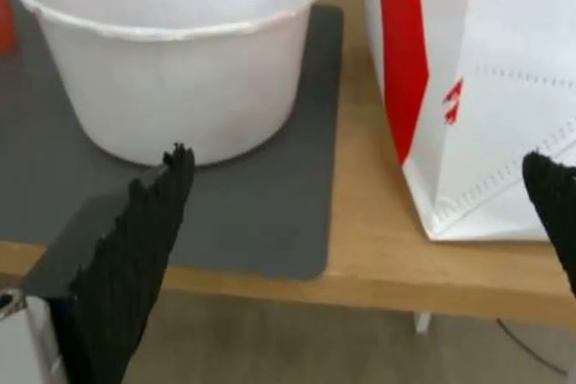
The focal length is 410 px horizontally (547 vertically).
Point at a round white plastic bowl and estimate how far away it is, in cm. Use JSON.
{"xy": [190, 15], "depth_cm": 44.3}
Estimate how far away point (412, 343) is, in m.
1.24
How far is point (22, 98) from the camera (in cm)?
37.2
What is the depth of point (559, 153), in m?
0.25
